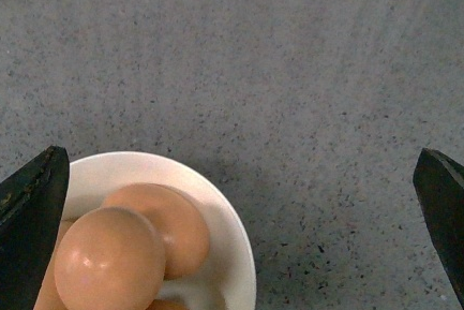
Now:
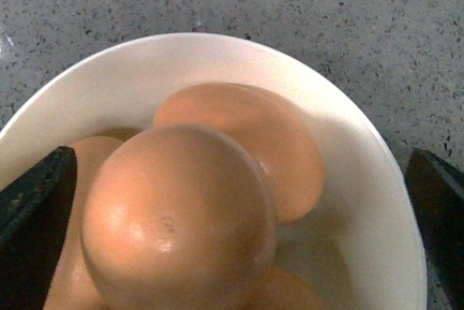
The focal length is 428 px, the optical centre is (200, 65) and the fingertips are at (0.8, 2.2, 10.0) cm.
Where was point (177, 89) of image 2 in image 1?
[116, 188]
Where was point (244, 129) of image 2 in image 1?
[157, 212]
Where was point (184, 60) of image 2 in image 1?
[122, 169]
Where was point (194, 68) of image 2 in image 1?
[128, 173]
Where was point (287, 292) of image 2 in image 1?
out of view
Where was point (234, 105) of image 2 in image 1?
[151, 198]
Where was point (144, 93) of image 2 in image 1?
[94, 192]
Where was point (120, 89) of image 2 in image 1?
[77, 188]
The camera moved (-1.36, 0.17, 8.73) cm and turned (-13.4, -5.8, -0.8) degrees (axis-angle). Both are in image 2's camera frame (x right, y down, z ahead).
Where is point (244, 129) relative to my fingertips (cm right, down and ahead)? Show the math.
Match in image 1: (157, 212)
Lens distortion: small
With the camera's turn undone = (157, 212) rotated by (13.4, 5.8, 0.8) degrees = (200, 106)
Disparity in x = 200 - 244 = -44 px
Pixels from centre = 200 - 200 = 0 px
Depth = (focal length × move right - pixels from centre × move ahead) / disparity = (428 × (-1.36) - 0 × 8.73) / (-44) = (-582.08 - 0) / (-44) = -582.08 / (-44) = 13.2 cm
Right of the camera = (x - centre x) × depth / focal length = (244 - 200) × 13.2 / 428 = 1.4 cm
Down from the camera = (y - centre y) × depth / focal length = (129 - 65) × 13.2 / 428 = 2.0 cm
From the fingertips = (right, down, depth) - fingertips = (1.4, 2.0, 13.2) - (0.8, 2.2, 10.0) = (0.6, -0.2, 3.2) cm
Between the fingers? no
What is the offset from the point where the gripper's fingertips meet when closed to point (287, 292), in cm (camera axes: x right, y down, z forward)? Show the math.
Match in image 1: out of view, so can't triangulate
Estimated depth ≈ 10.8 cm
Right of the camera = (x - centre x) × depth / focal length = (287 - 200) × 10.8 / 428 = 2.2 cm
Down from the camera = (y - centre y) × depth / focal length = (292 - 65) × 10.8 / 428 = 5.7 cm
From the fingertips = (right, down, depth) - fingertips = (2.2, 5.7, 10.8) - (0.8, 2.2, 10.0) = (1.4, 3.5, 0.8) cm
Between the fingers? no
